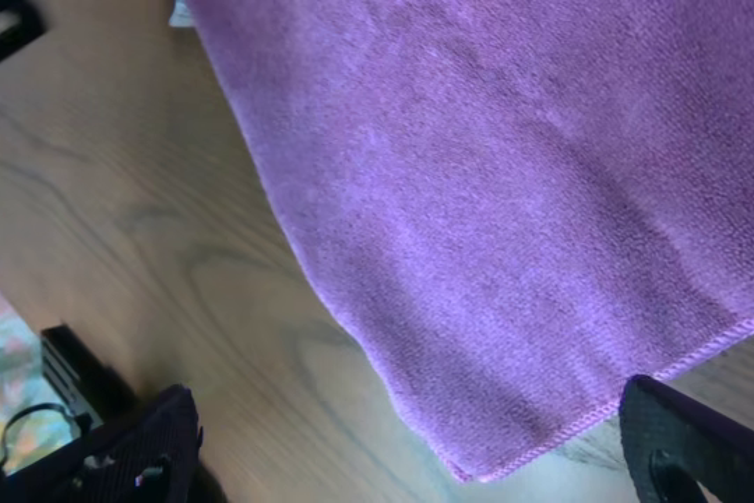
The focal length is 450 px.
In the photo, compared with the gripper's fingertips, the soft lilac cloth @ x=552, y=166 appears higher.
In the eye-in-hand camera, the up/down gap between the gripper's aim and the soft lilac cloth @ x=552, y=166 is 0.03 m up.
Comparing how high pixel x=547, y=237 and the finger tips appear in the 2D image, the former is higher.
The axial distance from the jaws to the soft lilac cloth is 0.09 m.
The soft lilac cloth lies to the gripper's right.
